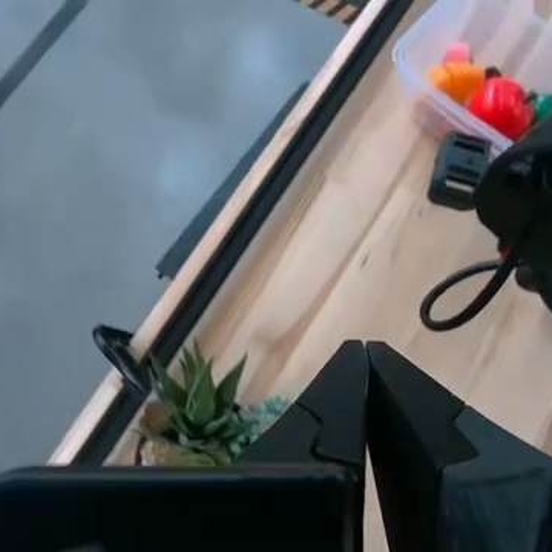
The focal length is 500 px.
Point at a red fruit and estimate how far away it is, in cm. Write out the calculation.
Position in the image: (499, 106)
Opposite edges: (490, 126), (518, 85)
Size in pixels = √((518 − 490)² + (126 − 85)²) = 50 px
Real size ≈ 4.7 cm
Distance from the camera = focal length × real size ÷ size in pixels = 500 × 4.7 ÷ 50 = 47.0 cm
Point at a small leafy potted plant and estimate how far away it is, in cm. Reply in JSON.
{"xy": [198, 430], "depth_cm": 36.9}
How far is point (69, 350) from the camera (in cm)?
142.2
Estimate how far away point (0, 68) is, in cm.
169.6
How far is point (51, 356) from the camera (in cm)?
142.1
